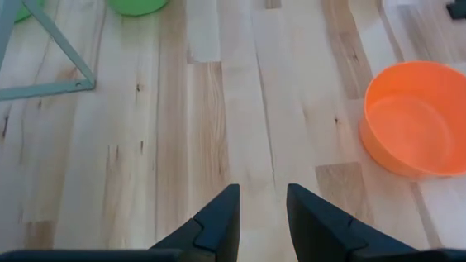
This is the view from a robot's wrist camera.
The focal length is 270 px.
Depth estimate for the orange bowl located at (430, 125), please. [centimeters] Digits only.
28.7

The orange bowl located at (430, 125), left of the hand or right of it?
right

